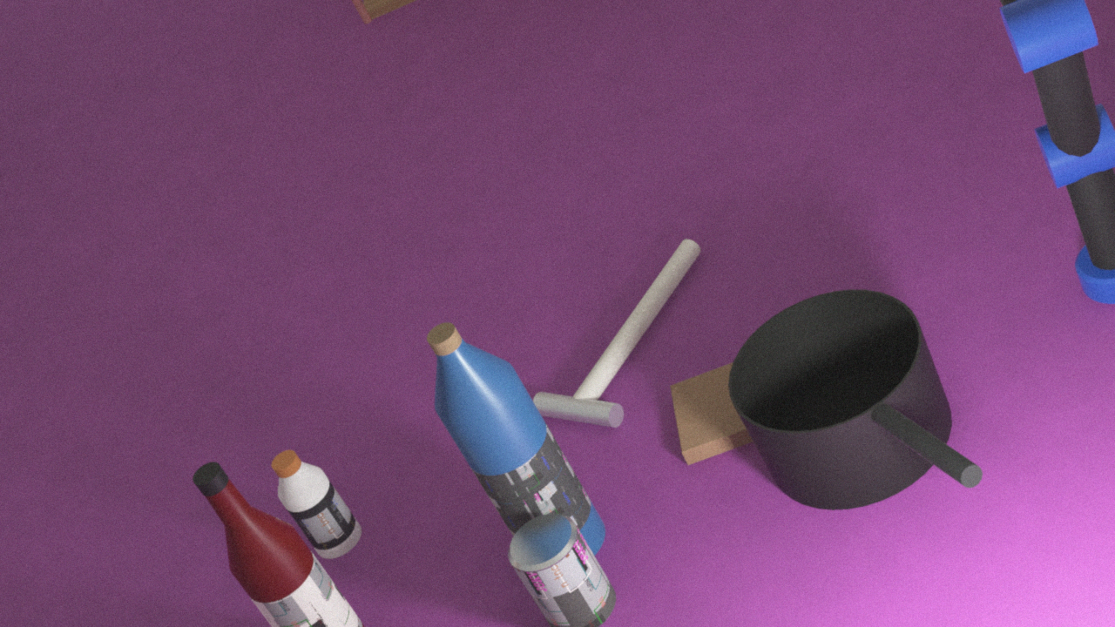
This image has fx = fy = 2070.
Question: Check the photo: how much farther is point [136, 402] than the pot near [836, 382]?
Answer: Around 1.7 ft.

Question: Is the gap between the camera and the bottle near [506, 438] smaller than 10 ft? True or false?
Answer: True.

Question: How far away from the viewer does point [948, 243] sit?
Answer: Around 7.5 ft.

